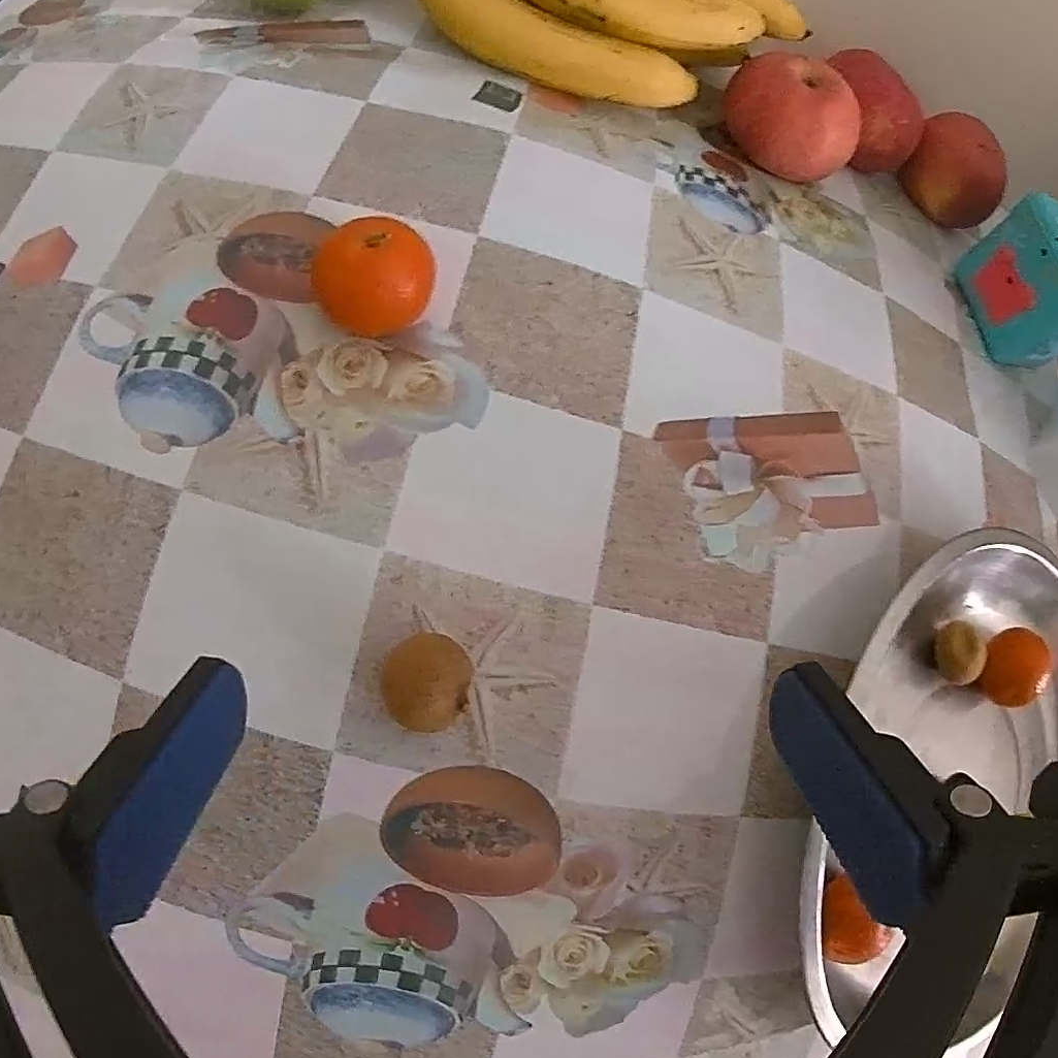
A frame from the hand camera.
If you kept only the pixel columns with index below width / 2, would the part of the steel basin located at (993, 577) still be visible?
no

Looking at a transparency of this image from its reverse side, is the steel basin located at (993, 577) to the right or left?
left

